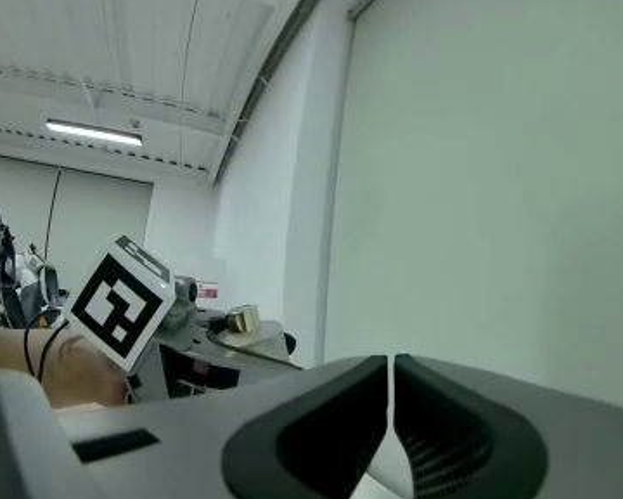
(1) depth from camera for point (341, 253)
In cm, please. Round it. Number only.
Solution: 88
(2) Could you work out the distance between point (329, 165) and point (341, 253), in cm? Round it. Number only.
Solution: 36
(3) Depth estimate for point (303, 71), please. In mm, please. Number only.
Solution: 1047
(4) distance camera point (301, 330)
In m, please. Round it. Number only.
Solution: 0.91
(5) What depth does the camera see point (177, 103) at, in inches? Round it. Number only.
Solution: 104
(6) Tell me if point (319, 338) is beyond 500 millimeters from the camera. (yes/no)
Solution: Yes.
